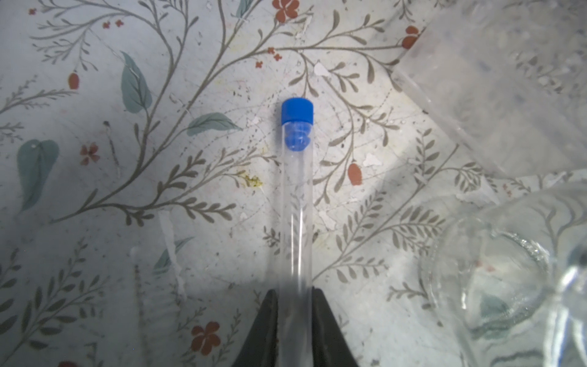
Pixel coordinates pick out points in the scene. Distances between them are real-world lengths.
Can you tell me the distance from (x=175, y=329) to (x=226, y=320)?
0.93 inches

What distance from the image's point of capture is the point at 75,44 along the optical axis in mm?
109

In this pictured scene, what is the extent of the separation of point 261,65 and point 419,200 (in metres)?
0.106

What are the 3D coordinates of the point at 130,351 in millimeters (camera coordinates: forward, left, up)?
(94, 75, -72)

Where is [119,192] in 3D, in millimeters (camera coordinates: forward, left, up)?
(102, 86, -4)

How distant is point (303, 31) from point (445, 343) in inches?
6.49

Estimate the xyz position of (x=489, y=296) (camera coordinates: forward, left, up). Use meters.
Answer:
(0.101, -0.096, -0.052)

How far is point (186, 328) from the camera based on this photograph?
0.096m

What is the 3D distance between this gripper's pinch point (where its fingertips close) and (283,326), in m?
0.010

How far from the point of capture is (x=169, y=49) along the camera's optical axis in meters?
0.110

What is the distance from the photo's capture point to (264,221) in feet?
0.335

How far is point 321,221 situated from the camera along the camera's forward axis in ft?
0.337

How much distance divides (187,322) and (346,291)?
7.7cm

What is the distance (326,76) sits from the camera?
11.1cm

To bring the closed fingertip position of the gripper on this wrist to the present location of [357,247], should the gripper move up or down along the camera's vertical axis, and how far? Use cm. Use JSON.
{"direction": "up", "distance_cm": 2.1}

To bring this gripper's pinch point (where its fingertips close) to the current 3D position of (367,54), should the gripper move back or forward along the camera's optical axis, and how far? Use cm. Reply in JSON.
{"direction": "forward", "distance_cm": 1.9}

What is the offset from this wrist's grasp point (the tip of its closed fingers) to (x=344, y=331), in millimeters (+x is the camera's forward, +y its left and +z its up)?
(4, -25, -15)

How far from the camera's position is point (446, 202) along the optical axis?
0.346 ft

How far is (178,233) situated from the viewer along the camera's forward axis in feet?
0.329

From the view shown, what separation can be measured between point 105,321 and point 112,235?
37 millimetres

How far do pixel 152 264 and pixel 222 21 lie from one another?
12.3 centimetres

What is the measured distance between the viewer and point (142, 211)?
10.1 cm
